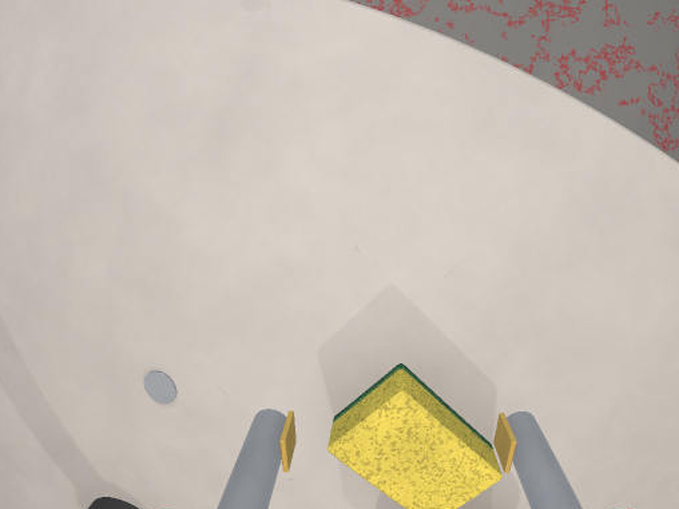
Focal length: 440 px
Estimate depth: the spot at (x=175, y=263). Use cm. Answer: That's 24.7 cm.
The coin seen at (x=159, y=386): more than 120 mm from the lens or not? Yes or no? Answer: yes
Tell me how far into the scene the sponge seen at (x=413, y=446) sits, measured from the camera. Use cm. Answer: Close to 22.0 cm.
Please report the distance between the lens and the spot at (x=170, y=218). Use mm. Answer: 241 mm.
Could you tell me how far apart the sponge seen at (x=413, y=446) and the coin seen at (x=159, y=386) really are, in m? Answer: The distance is about 0.169 m.
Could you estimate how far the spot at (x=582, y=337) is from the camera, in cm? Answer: Estimated at 23.2 cm.
